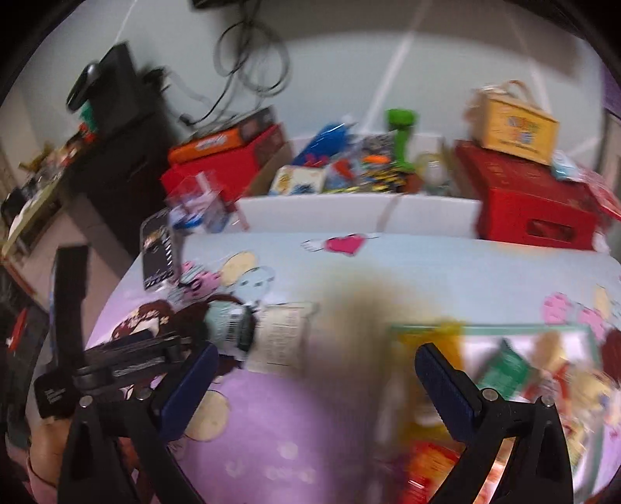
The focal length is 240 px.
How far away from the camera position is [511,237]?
12.62 inches

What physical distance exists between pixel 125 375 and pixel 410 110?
68.5cm

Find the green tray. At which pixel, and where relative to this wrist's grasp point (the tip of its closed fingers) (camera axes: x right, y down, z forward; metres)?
(505, 330), offset (0.198, 0.022, 0.056)

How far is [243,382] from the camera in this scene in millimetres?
233

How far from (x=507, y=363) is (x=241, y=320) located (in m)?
0.286

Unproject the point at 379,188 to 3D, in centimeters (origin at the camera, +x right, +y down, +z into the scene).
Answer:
(12.8, -16.9, 44.2)

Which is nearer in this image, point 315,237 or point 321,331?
point 321,331

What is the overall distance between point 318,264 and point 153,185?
1.854ft

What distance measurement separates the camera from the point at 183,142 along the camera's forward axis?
19.61 inches

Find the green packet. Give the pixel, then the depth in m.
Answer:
[229, 324], 0.254 m

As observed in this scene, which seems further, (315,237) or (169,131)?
(169,131)

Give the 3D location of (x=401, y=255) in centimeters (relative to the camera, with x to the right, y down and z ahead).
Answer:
(11.7, -2.4, 30.5)

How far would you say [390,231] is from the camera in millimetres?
369

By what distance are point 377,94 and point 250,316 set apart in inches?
22.35

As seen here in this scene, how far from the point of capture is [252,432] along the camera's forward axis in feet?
0.642

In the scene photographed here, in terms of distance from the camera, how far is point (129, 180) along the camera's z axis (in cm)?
45.9

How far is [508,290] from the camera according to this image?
235 millimetres

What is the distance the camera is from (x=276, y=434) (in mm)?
192

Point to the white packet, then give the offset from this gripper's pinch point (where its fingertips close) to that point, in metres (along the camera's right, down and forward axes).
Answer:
(281,339), offset (-0.035, 0.032, 0.112)

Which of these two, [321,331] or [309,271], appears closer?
[321,331]
